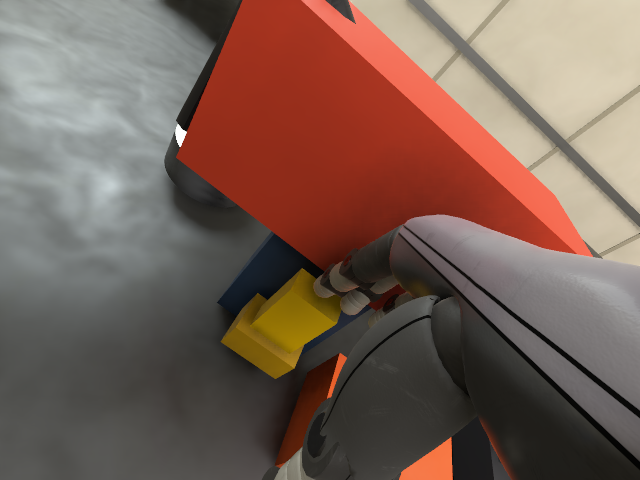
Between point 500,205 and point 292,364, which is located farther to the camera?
point 292,364

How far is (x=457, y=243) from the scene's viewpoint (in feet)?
0.284

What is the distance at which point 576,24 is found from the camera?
1.404 m

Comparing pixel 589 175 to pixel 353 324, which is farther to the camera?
pixel 589 175

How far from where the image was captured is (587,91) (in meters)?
1.518

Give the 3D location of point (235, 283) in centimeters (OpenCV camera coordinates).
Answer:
(-7.0, 3.6, 27.3)

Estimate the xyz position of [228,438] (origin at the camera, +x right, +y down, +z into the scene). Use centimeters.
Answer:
(-6.6, 14.2, 23.8)

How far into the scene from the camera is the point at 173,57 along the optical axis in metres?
0.484

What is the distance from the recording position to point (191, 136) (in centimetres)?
18.8

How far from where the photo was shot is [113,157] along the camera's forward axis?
0.321 metres

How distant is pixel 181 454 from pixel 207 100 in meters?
0.220

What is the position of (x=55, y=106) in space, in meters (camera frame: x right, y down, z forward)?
(-0.253, -0.128, 0.316)

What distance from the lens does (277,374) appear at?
0.831 ft

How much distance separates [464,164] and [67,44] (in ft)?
1.491

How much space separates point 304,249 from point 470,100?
1794 mm

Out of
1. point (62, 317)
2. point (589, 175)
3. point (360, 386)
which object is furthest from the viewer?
point (589, 175)

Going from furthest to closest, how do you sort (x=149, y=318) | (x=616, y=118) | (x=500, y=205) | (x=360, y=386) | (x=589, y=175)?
(x=589, y=175) → (x=616, y=118) → (x=149, y=318) → (x=500, y=205) → (x=360, y=386)

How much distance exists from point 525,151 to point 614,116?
0.370 m

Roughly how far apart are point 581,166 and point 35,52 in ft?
6.923

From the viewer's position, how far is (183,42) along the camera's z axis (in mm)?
525

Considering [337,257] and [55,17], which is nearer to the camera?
[337,257]

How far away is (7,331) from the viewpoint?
202mm

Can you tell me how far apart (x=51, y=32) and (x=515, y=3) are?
5.693 ft
